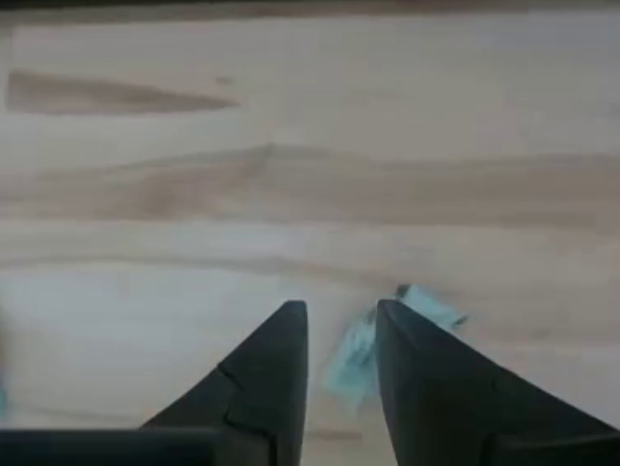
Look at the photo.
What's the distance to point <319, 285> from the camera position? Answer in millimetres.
That's 209 millimetres.
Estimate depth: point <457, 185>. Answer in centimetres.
About 21.1 centimetres from the camera.
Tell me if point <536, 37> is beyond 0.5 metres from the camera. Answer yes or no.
No
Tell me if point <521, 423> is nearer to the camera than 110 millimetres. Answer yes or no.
Yes
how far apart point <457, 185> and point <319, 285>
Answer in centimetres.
About 6.6 centimetres, straight-line.
